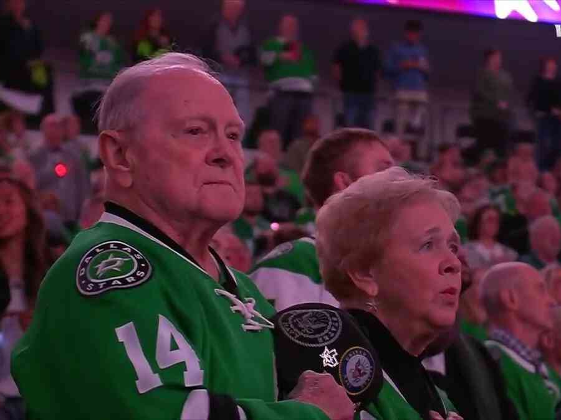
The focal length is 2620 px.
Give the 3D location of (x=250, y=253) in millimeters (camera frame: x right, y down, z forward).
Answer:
(-167, 241, 14503)

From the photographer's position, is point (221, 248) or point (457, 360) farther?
point (221, 248)

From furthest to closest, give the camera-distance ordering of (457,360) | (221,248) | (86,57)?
1. (86,57)
2. (221,248)
3. (457,360)

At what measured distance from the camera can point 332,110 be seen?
2476cm

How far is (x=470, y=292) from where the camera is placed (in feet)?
43.7

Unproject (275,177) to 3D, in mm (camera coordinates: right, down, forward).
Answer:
(-34, -236, 19080)

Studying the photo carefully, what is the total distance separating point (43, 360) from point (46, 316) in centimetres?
8

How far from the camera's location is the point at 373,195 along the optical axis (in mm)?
6427

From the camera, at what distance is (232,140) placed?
17.2ft

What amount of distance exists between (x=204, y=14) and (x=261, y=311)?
19.7m

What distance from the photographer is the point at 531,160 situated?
79.9 ft

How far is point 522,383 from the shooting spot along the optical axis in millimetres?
9864

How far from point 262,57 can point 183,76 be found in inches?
729

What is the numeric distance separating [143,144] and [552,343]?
23.9ft

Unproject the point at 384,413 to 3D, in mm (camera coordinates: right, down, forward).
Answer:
(232, 454, 5833)

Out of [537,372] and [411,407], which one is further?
[537,372]

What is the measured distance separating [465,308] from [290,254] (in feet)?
15.1

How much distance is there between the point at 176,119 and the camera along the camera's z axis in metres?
5.07

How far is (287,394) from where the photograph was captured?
203 inches

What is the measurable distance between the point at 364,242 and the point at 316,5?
23393 millimetres

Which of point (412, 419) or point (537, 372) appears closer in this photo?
point (412, 419)

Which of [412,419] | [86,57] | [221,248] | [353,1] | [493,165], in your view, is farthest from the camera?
[493,165]

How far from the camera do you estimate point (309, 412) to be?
4758 mm
